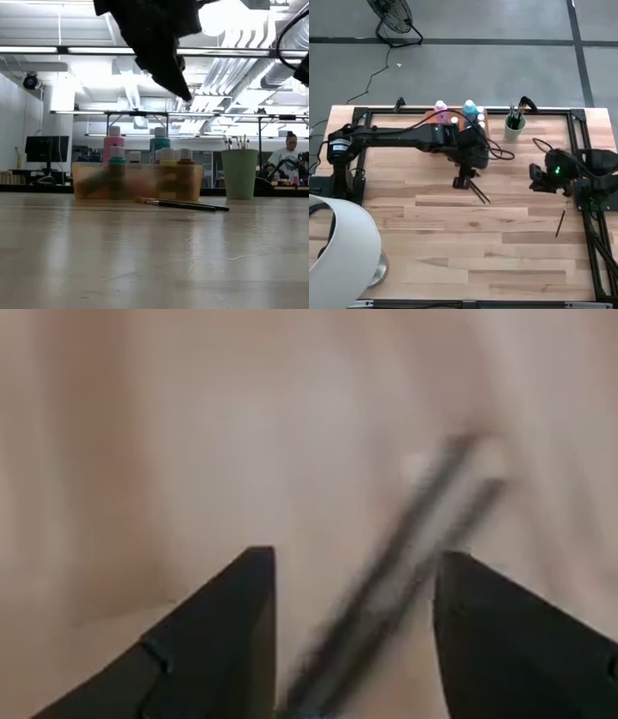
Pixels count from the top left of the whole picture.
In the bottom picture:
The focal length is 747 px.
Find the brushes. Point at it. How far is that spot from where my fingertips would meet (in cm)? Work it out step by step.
Where the fingertips would meet: at (361, 599), depth ≈ 11.0 cm
Brushes: at (391, 589), depth ≈ 25.7 cm
Forward = object depth - fingertip depth = 25.7 - 11.0 = 14.7 cm
Right of the fingertips ≈ 2.4 cm
Down from the fingertips ≈ 2.2 cm
Distance = √(forward² + right² + down²) = √(14.7² + 2.4² + 2.2²) = 15.1 cm
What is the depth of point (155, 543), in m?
0.263
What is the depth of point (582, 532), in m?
0.259
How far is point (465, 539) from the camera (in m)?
0.260
